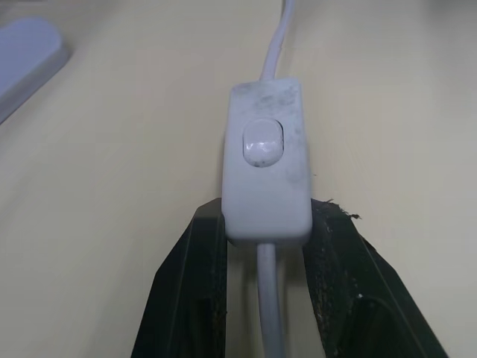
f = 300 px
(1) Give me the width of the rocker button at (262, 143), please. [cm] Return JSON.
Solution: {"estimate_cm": 1.2}
